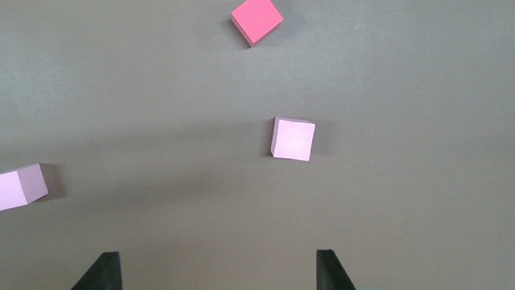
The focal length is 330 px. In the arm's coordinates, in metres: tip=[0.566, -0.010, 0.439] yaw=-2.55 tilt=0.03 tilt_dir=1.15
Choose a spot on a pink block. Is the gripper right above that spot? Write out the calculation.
Pink block: at (292, 137)
Spot straight below the gripper: (240, 134)
Offset right in the image ≈ 0.088 m
Offset up in the image ≈ 0.001 m
Image right, in the arm's axes = (cos(yaw), sin(yaw)) = (cos(-2.55), sin(-2.55)) = (-0.830, -0.558)
Image up, in the arm's axes = (-sin(yaw), cos(yaw)) = (0.558, -0.830)
Move = offset right · image right + offset up · image up = 0.088 · (-0.830, -0.558) + 0.001 · (0.558, -0.830) = (-0.072, -0.050) m
Target = tip + move = (0.566, -0.010) + (-0.072, -0.050) = (0.494, -0.060) m
Length of the move = √((-0.072)² + (-0.050)²) = 0.088 m
Lined up (within 0.02 m)? 0.088 ≥ 0.02, so no
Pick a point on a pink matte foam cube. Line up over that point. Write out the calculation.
Pink matte foam cube: at (255, 16)
Spot straight below the gripper: (240, 134)
Offset right in the image ≈ 0.028 m
Offset up in the image ≈ 0.190 m
Image right, in the arm's axes = (cos(yaw), sin(yaw)) = (cos(-2.55), sin(-2.55)) = (-0.830, -0.558)
Image up, in the arm's axes = (-sin(yaw), cos(yaw)) = (0.558, -0.830)
Move = offset right · image right + offset up · image up = 0.028 · (-0.830, -0.558) + 0.190 · (0.558, -0.830) = (0.083, -0.173) m
Target = tip + move = (0.566, -0.010) + (0.083, -0.173) = (0.649, -0.183) m
Length of the move = √(0.083² + (-0.173)²) = 0.192 m
Lined up before moving (within 0.02 m)? 0.192 ≥ 0.02, so no
